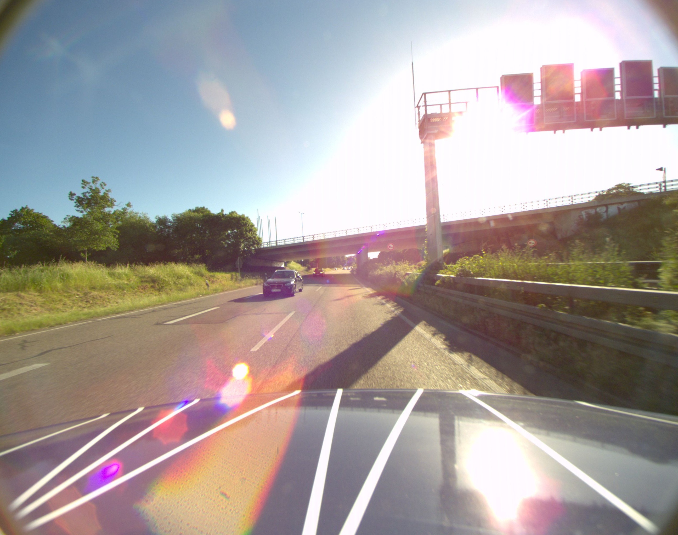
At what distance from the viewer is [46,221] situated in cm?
5423

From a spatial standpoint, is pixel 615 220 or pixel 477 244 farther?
pixel 477 244

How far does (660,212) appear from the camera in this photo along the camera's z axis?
20696 mm

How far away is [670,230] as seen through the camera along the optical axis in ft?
58.5

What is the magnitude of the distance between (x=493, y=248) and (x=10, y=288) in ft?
173

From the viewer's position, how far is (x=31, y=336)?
22.9 ft

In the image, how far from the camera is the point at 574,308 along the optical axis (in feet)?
11.4

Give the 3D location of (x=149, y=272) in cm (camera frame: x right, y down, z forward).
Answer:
(-1819, 21, 2266)

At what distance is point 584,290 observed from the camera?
4.48 m

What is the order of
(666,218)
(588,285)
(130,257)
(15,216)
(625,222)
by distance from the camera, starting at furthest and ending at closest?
1. (15,216)
2. (130,257)
3. (625,222)
4. (666,218)
5. (588,285)

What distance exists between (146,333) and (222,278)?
23.4 meters

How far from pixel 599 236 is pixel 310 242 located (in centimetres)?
3738

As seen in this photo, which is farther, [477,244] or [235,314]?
[477,244]

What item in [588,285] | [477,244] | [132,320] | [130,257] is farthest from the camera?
[477,244]

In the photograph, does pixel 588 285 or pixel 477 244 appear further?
pixel 477 244

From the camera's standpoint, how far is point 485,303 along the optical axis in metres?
5.83

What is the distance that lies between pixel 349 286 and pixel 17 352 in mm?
16490

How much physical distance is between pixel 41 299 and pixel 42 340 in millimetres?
7606

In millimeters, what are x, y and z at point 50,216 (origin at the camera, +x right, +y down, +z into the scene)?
(-68697, -12674, 56424)

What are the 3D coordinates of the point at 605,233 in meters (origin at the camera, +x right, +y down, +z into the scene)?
(25.55, -3.50, 22.96)

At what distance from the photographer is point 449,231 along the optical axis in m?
36.1

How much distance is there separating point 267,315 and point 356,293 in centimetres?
680

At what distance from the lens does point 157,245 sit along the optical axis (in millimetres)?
38787
